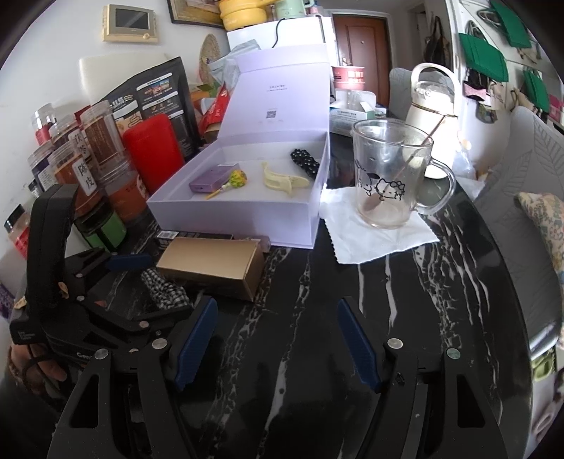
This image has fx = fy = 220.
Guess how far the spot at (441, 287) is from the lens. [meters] 0.166 m.
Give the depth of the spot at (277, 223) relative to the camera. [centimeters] 22.1 cm.
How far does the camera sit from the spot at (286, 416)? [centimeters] 12.0 cm.
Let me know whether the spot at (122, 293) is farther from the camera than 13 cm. Yes.
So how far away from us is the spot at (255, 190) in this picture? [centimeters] 32.6 cm.
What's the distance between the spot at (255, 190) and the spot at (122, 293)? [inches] 9.6 in.
